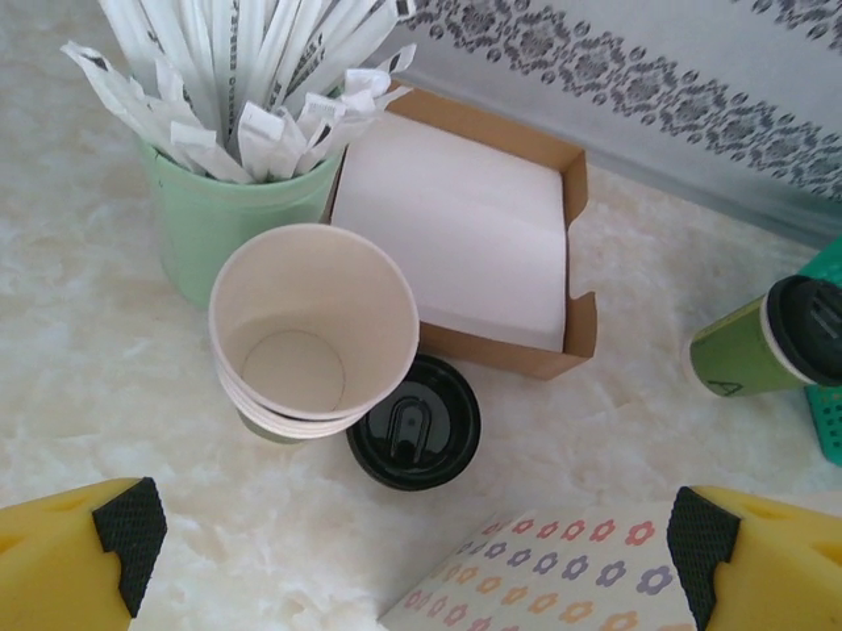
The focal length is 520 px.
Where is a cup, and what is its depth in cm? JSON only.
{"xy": [779, 342], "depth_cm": 38.1}
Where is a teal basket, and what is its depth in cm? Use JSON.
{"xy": [825, 400], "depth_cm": 49.5}
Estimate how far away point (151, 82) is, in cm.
23.6
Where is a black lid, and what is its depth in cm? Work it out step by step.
Position in the image: (416, 441)
Opposite edges: (378, 479), (467, 384)
Apparent span = √((467 − 378)² + (479 − 384)²) = 130 px
True span ≈ 8.8 cm
Distance from the camera = focal length × true span ÷ apparent span = 520 × 8.8 ÷ 130 = 35.2 cm
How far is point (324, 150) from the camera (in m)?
0.21
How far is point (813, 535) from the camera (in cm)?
7.2
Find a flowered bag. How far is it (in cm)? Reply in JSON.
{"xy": [571, 568], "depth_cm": 23.3}
